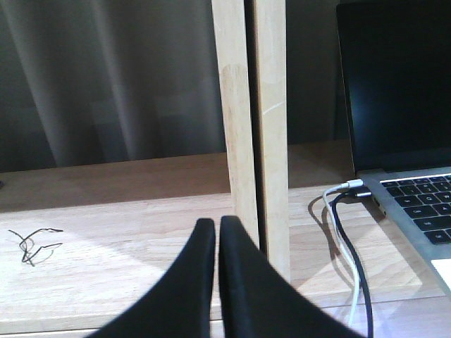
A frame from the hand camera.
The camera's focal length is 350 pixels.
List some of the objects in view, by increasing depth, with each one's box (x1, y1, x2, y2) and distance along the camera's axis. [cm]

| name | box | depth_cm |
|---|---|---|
| black cable | [8, 228, 63, 267] | 38.3 |
| silver laptop | [337, 0, 451, 295] | 44.4 |

